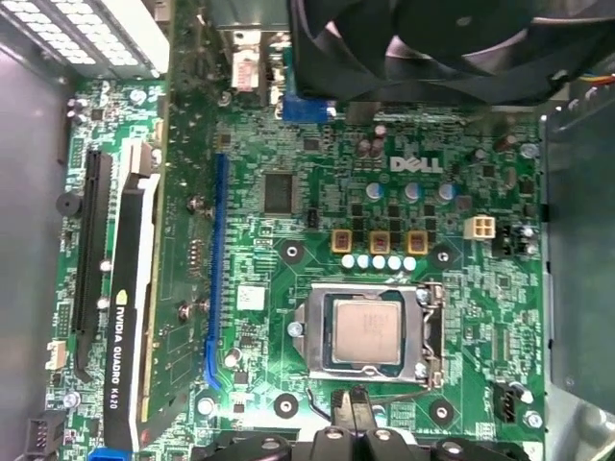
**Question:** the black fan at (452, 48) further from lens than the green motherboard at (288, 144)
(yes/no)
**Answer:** No

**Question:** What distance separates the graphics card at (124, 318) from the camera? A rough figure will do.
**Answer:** Roughly 12 cm

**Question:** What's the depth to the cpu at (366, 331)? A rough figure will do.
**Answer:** Roughly 18 cm

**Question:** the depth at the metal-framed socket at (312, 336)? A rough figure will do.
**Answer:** Roughly 18 cm

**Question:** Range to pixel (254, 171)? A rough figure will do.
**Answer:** Roughly 19 cm

